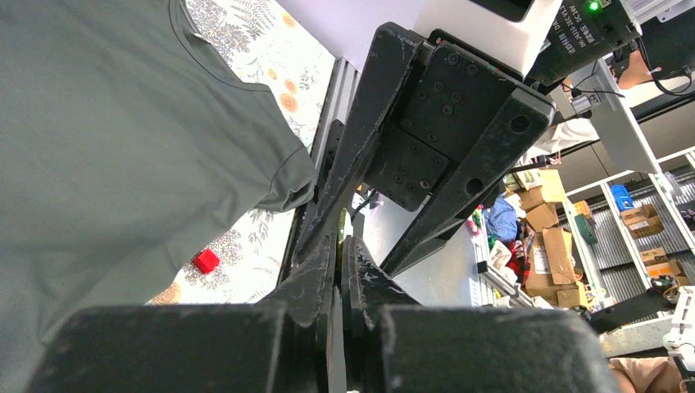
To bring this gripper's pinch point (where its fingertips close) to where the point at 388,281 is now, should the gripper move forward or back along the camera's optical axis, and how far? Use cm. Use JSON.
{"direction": "back", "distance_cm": 5.7}

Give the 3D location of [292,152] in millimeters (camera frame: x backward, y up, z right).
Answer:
(-502, 68, -81)

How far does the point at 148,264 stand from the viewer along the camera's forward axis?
317 mm

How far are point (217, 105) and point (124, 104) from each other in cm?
11.2

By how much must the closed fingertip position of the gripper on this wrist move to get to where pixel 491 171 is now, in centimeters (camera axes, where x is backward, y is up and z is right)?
(-0.9, 3.2, 6.6)

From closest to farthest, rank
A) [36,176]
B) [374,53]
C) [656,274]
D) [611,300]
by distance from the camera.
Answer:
1. [374,53]
2. [36,176]
3. [656,274]
4. [611,300]

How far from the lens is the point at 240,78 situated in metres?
0.532

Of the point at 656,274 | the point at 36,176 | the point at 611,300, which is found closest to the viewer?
the point at 36,176

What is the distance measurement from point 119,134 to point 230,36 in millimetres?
274

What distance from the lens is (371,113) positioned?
6.68 inches

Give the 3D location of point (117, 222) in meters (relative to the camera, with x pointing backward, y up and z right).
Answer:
(-0.329, -0.021, -0.218)

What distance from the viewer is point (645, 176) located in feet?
12.264

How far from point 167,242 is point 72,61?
0.216 m

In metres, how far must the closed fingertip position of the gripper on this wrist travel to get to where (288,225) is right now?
0.346

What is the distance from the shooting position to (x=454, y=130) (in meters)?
0.178

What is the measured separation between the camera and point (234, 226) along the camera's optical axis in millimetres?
424

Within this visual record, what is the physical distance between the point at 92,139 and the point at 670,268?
164.77 inches

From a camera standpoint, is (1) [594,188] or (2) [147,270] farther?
(1) [594,188]

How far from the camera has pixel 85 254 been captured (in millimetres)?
297

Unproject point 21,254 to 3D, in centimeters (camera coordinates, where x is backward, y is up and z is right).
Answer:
(-26.7, -4.1, -25.1)

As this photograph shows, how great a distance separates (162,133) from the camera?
39.9 cm

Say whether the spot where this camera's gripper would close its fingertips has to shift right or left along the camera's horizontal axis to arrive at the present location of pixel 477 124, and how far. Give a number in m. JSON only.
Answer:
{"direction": "right", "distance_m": 0.064}

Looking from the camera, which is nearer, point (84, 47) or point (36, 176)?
point (36, 176)

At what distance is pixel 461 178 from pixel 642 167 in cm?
98.0

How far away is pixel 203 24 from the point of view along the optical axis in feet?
1.712

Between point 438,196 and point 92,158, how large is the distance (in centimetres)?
33.9
